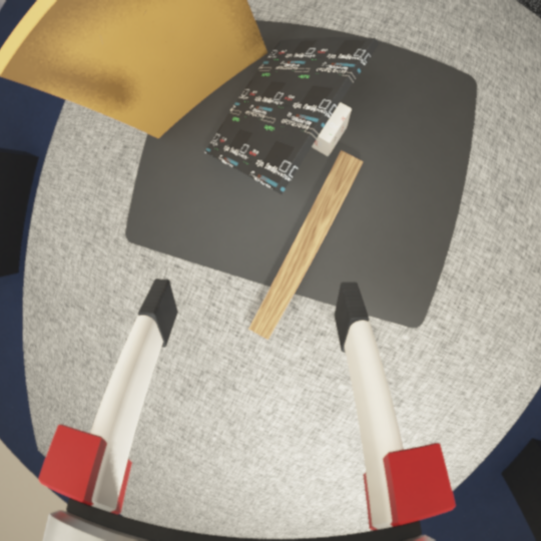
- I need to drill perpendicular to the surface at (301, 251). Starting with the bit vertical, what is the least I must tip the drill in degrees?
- Approximately 0 deg
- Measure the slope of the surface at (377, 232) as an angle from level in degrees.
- Approximately 0 deg
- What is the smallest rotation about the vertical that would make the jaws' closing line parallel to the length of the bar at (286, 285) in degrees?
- Approximately 64 deg
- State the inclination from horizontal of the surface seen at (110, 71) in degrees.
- Approximately 90 deg
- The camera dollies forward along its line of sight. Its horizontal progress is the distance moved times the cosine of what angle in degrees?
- Approximately 76 deg
